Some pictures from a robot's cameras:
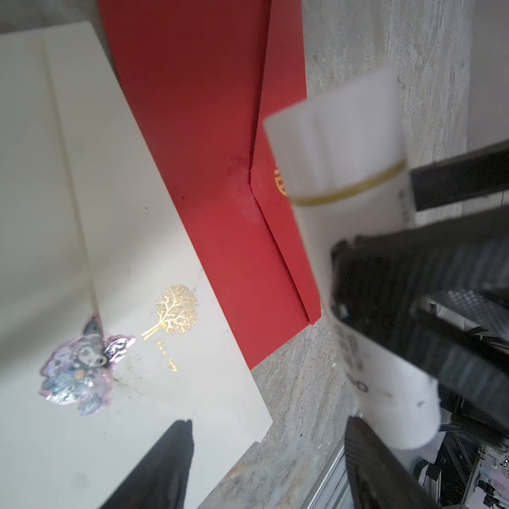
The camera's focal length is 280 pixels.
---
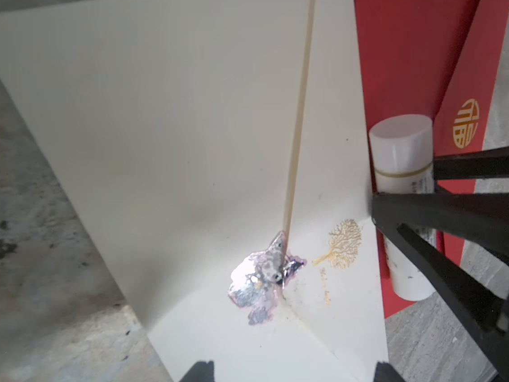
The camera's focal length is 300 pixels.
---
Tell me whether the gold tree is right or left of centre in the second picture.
Right.
